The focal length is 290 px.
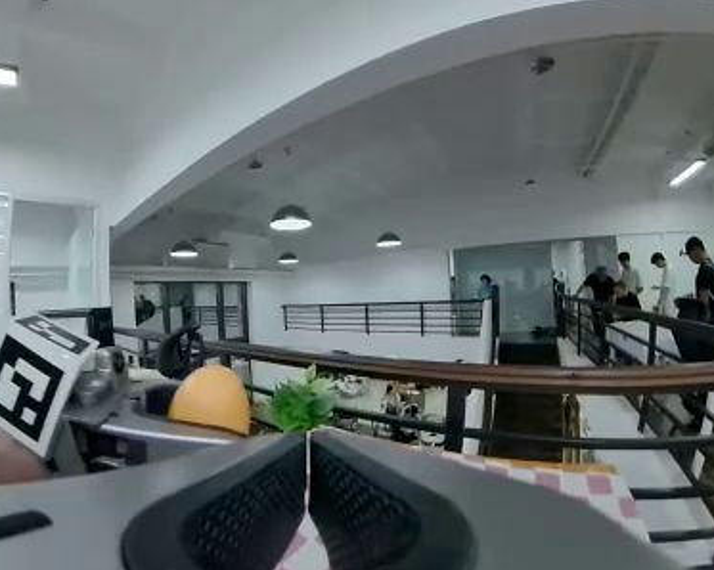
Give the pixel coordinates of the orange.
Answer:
(209, 400)

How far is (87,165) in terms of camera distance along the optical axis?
2.20 metres

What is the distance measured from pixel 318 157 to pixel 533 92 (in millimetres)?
3174

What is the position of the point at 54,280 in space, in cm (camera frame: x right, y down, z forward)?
(-337.4, -8.5, 220.2)

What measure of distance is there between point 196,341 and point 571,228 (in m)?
6.37

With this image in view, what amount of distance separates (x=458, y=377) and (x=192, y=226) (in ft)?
21.47

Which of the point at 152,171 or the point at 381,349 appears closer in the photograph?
the point at 152,171

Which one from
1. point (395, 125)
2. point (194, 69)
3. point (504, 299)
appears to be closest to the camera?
point (194, 69)

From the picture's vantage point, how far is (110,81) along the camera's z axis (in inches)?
79.09

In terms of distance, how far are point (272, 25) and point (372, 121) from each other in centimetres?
253.1

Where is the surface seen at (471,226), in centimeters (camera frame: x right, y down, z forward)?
(239.0, -120.2, 589.5)

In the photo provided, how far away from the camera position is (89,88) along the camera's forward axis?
1966 mm

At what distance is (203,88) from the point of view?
159.6 cm

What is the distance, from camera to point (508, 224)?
5.57 meters

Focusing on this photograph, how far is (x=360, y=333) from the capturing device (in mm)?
7295

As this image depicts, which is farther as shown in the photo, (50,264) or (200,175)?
(50,264)

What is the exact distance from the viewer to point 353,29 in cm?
101.6

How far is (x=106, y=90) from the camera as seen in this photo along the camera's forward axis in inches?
82.92
